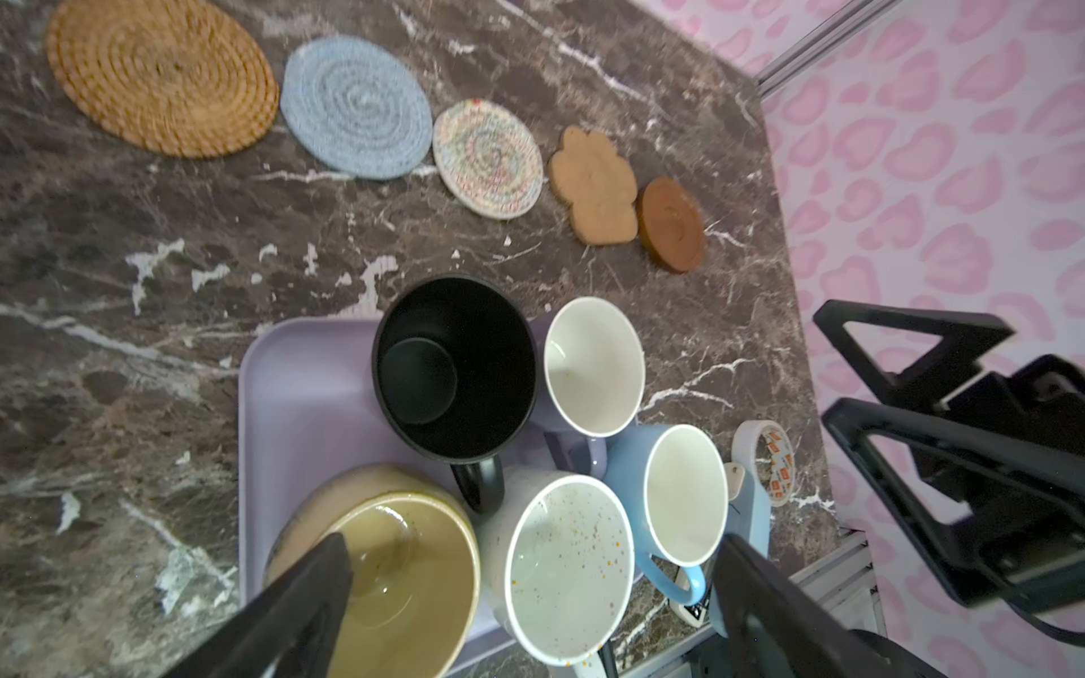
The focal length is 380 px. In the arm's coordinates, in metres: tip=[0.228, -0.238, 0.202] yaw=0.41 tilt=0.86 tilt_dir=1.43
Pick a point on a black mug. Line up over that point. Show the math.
Black mug: at (454, 347)
Where the gripper would land: (411, 500)
Gap right in the image ≈ 0.042 m
Gap up in the image ≈ 0.087 m
Image right, in the arm's axes = (cos(yaw), sin(yaw)) = (cos(0.41), sin(0.41)) = (0.917, 0.399)
Image up, in the arm's axes = (-sin(yaw), cos(yaw)) = (-0.399, 0.917)
Move = gap right * image right + gap up * image up = 0.042 * (0.917, 0.399) + 0.087 * (-0.399, 0.917) = (0.004, 0.097) m
Target = tip + move = (0.228, -0.238) + (0.004, 0.097) = (0.232, -0.141) m
Distance to move = sqrt(0.004^2 + 0.097^2) = 0.097 m
Already lined up (within 0.02 m)? 0.097 >= 0.02, so no
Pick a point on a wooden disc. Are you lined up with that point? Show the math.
Wooden disc: at (668, 217)
Where the gripper would land: (411, 500)
Gap right in the image ≈ 0.303 m
Gap up in the image ≈ 0.262 m
Image right, in the arm's axes = (cos(yaw), sin(yaw)) = (cos(0.41), sin(0.41)) = (0.917, 0.399)
Image up, in the arm's axes = (-sin(yaw), cos(yaw)) = (-0.399, 0.917)
Move = gap right * image right + gap up * image up = 0.303 * (0.917, 0.399) + 0.262 * (-0.399, 0.917) = (0.173, 0.361) m
Target = tip + move = (0.228, -0.238) + (0.173, 0.361) = (0.401, 0.123) m
Distance to move = sqrt(0.173^2 + 0.361^2) = 0.400 m
Lined up (within 0.02 m)? 0.400 >= 0.02, so no
